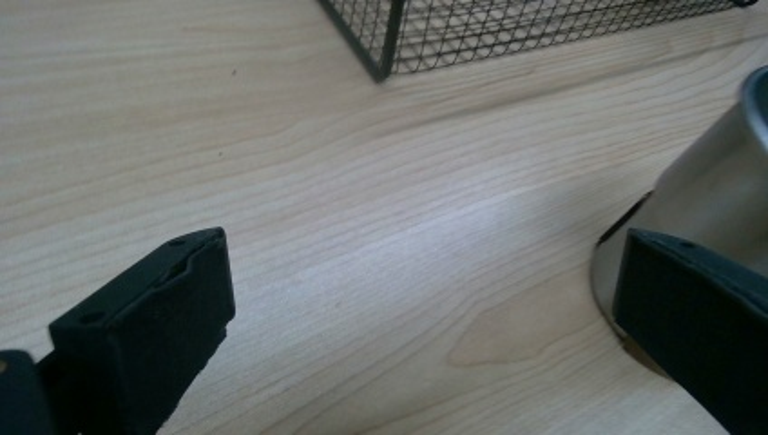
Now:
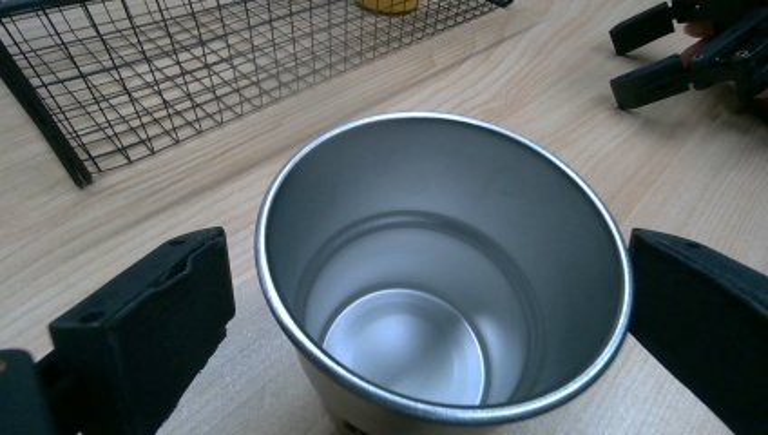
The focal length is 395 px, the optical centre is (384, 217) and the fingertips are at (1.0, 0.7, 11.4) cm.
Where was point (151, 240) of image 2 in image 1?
[438, 140]
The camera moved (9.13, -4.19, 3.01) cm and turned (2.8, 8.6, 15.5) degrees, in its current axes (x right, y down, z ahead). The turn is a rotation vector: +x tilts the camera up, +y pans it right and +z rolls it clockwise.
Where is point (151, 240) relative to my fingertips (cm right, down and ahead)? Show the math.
Same point in image 1: (438, 140)
Lens distortion: small
With the camera's turn undone = (438, 140) rotated by (-2.8, -8.6, -15.5) degrees = (359, 157)
Parallax in x = 359 - 151 = 208 px
Pixels from centre = 359 - 384 = -25 px
Depth = (focal length * move right - pixels from centre * move ahead) / parallax = (395 * 9.13 - (-25) * 3.01) / 208 = (3606.35 - (-75.25)) / 208 = 3681.6 / 208 = 17.7 cm
Right of the camera = (x - centre x) * depth / focal length = (151 - 384) * 17.7 / 395 = -10.4 cm
Down from the camera = (y - centre y) * depth / focal length = (240 - 217) * 17.7 / 395 = 1.0 cm
From the fingertips = (right, down, depth) - fingertips = (-10.4, 1.0, 17.7) - (1.0, 0.7, 11.4) = (-11.4, 0.3, 6.3) cm
Is that point where the fingertips would close? no
